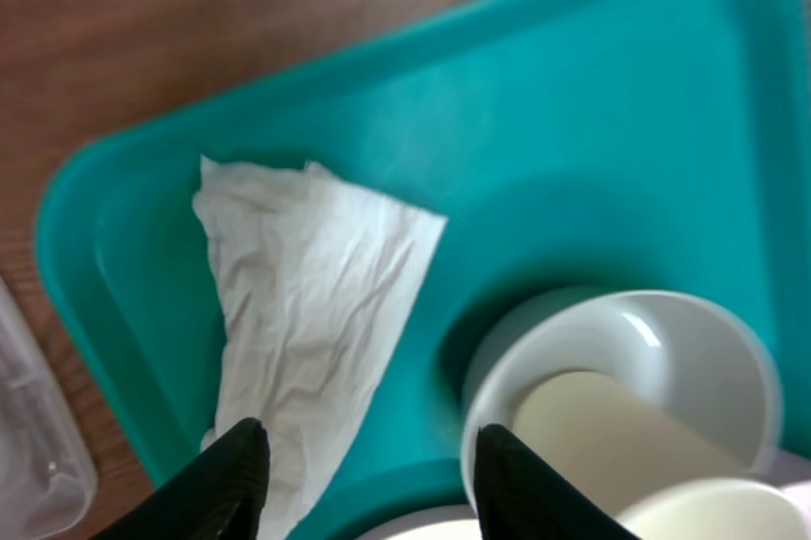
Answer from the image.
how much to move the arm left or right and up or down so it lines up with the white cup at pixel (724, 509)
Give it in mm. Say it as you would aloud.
Right: one hundred five millimetres / down: fifty-five millimetres.
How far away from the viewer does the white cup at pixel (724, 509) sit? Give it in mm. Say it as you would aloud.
One hundred forty-four millimetres.
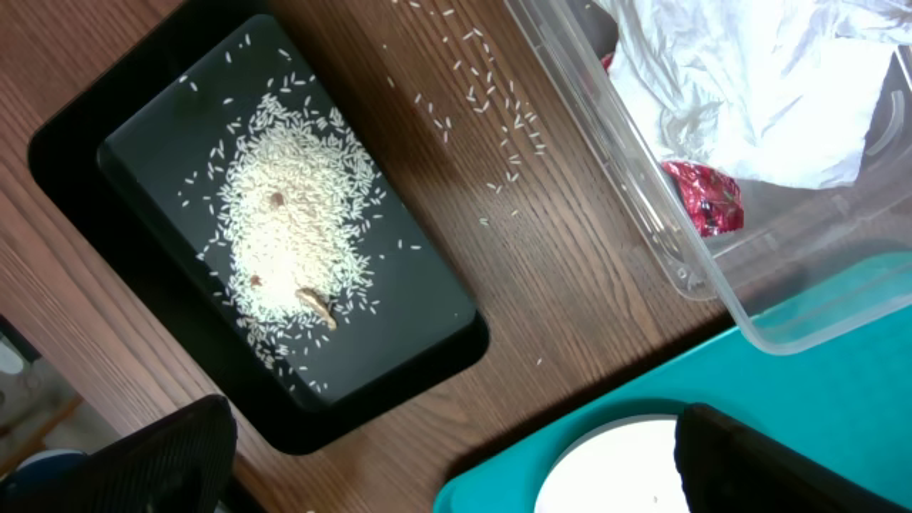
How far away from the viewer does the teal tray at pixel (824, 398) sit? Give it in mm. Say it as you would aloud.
Three hundred forty-four millimetres.
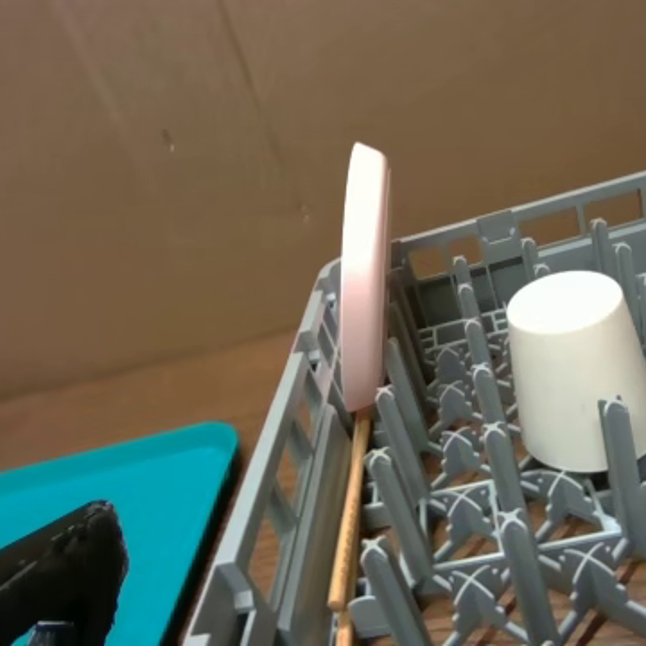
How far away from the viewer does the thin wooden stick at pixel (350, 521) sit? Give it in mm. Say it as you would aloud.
Three hundred thirteen millimetres.
